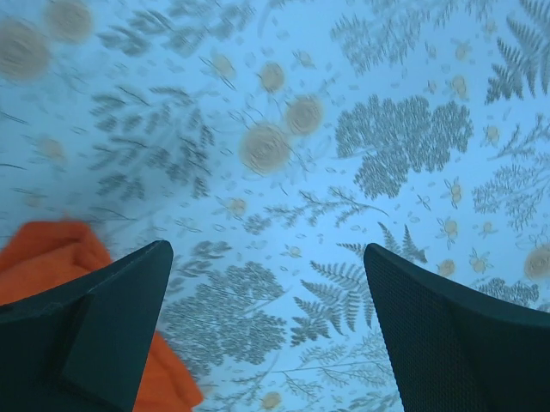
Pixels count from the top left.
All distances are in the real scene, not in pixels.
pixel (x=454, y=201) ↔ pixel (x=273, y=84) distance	0.202 m.
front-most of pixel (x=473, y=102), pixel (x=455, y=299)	Pixel (x=455, y=299).
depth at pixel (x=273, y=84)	0.259 m.
